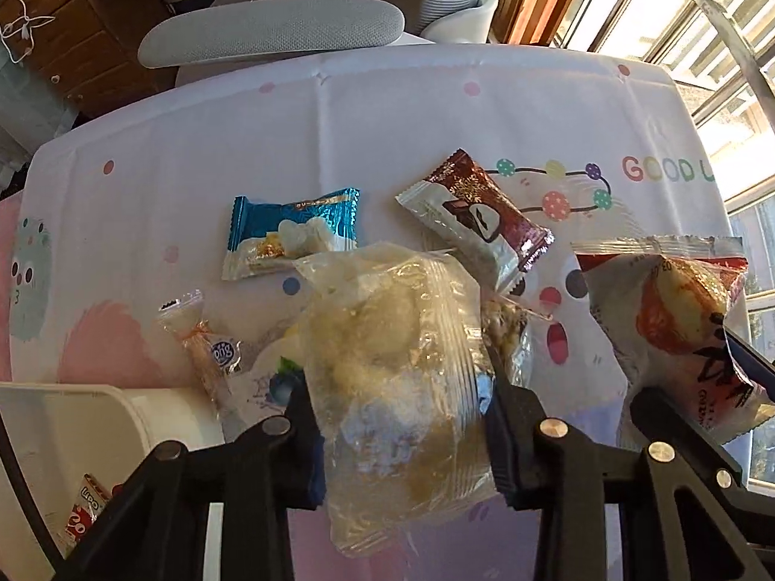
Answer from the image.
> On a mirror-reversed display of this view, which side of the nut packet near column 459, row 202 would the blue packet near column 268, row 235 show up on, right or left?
right
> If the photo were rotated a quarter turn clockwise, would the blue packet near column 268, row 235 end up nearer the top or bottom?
top
